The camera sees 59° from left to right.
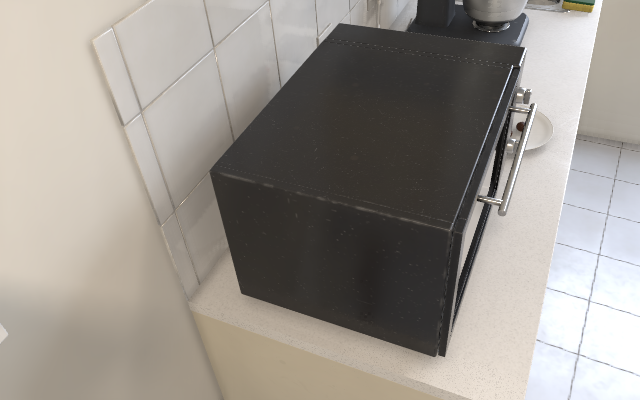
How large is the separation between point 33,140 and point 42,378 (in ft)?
1.11

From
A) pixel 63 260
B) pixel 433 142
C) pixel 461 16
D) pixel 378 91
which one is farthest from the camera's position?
pixel 461 16

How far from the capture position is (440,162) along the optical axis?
84.0 centimetres

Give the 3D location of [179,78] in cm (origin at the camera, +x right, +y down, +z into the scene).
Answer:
(-22.4, -19.4, 90.7)

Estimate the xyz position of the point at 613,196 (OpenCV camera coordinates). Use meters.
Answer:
(1.293, -0.015, 2.503)

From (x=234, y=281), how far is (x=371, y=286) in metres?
0.34

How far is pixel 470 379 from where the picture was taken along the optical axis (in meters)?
0.93

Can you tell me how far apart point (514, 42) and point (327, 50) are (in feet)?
2.61

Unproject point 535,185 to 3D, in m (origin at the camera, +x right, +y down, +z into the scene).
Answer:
(0.477, -0.032, 1.258)

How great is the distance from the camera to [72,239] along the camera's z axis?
30.59 inches

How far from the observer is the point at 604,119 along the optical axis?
2.74 meters

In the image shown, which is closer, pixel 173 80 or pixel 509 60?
pixel 173 80

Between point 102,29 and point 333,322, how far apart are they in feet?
1.95

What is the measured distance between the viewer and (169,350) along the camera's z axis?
42.30 inches

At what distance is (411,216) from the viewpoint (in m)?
0.76

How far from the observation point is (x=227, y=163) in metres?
0.87

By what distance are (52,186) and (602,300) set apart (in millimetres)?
1998

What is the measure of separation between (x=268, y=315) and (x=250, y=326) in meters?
0.04

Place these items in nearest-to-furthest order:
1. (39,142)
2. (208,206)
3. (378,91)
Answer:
1. (39,142)
2. (378,91)
3. (208,206)

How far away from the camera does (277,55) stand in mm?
1189

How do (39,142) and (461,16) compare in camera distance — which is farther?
(461,16)

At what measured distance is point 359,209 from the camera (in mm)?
783

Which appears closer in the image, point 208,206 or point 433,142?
point 433,142
